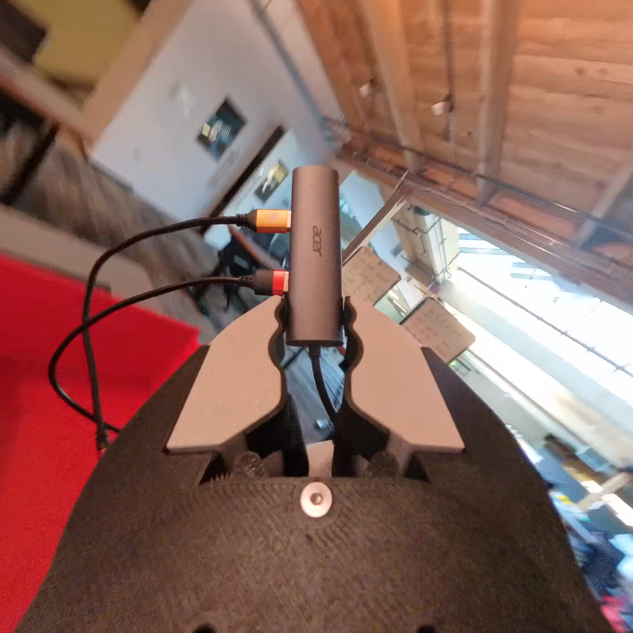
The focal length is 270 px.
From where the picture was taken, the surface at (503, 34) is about 7ft away.
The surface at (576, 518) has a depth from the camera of 12ft.
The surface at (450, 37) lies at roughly 8ft from the camera.
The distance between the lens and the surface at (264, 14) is 11ft.
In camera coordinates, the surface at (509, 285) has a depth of 16ft.
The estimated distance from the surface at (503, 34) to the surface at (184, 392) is 11ft.
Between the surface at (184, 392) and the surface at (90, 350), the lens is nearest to the surface at (184, 392).
